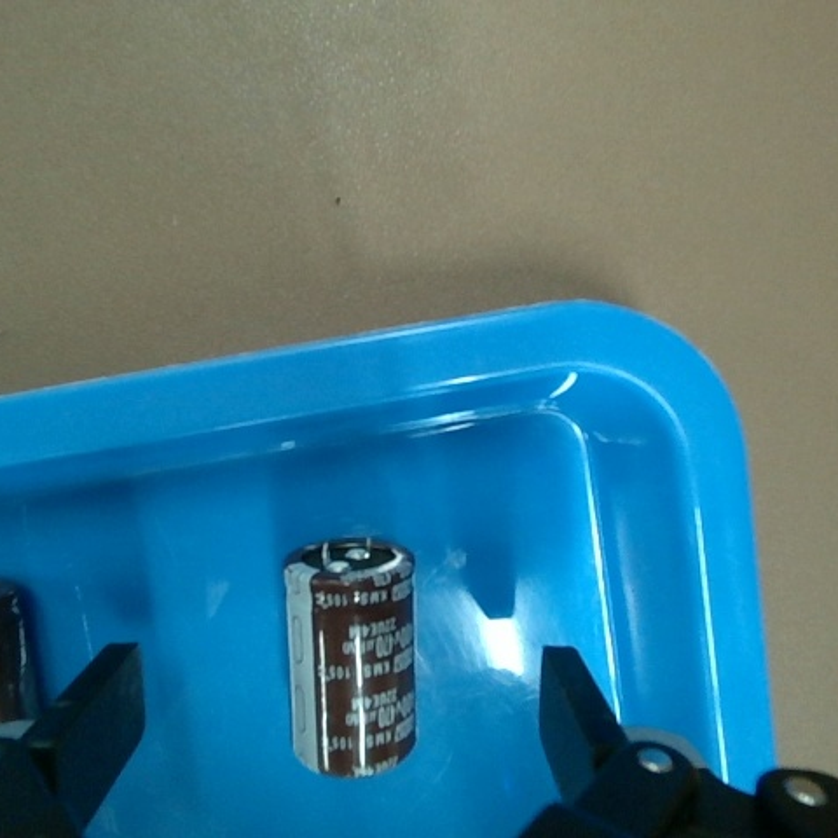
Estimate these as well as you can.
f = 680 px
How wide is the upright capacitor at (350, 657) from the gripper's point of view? 2.8 cm.
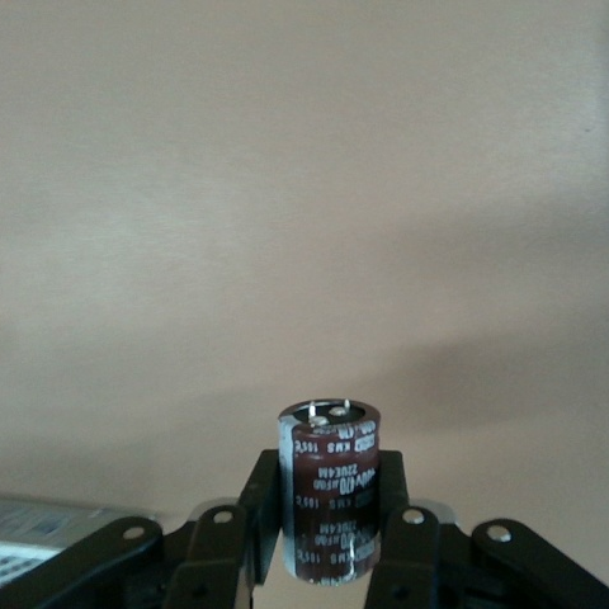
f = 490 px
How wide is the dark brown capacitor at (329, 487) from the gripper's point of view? 2.7 cm.
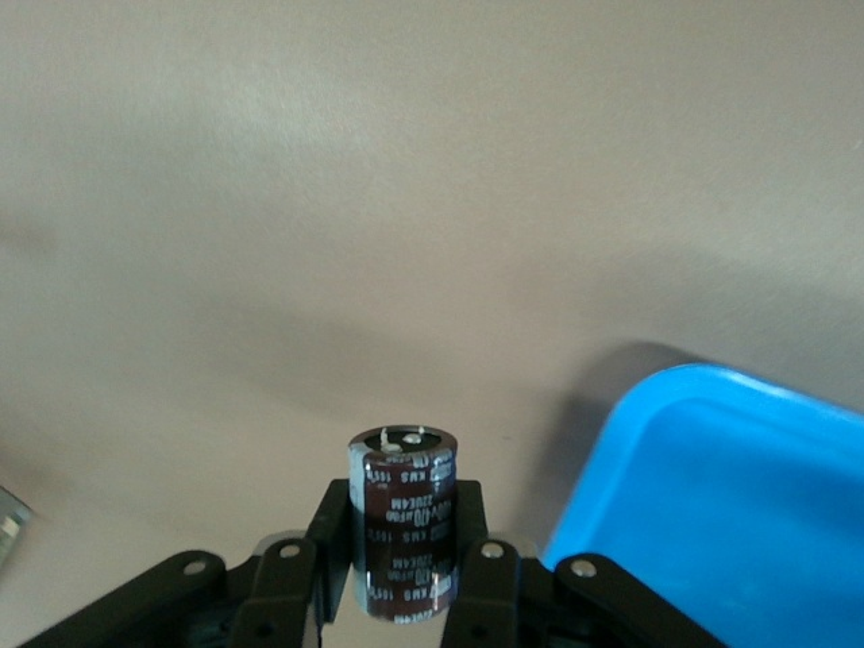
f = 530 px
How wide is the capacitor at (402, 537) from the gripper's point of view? 2.7 cm.
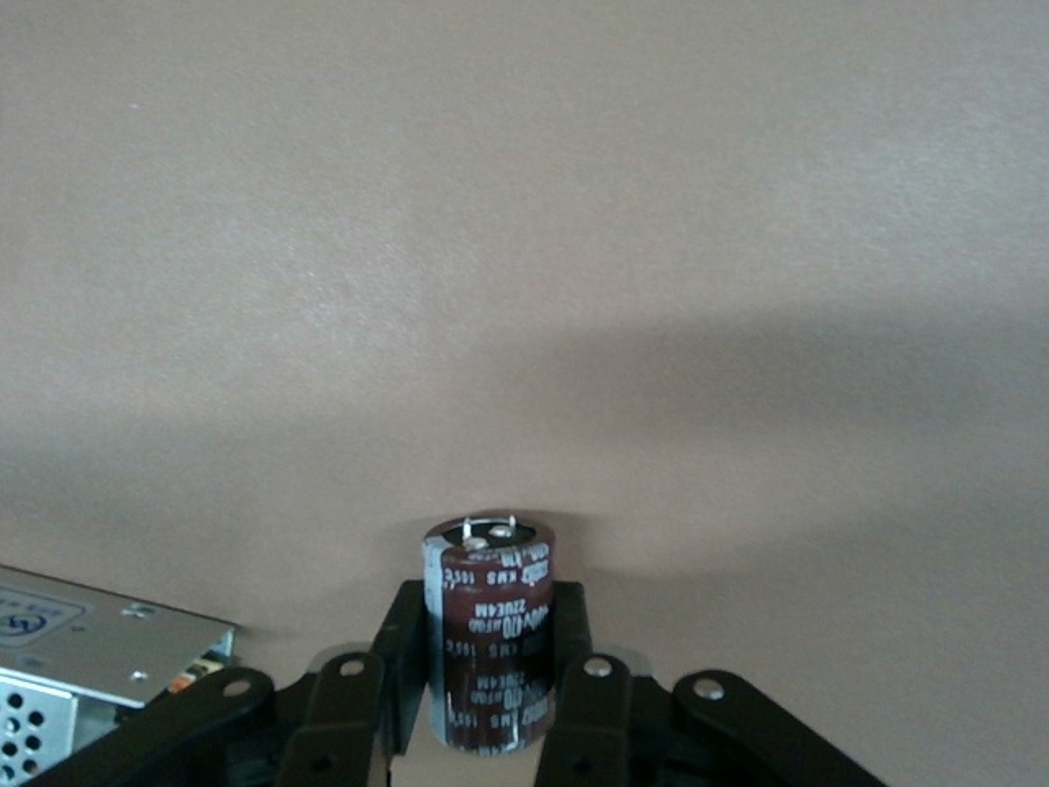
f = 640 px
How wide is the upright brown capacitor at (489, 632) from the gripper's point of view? 2.7 cm.
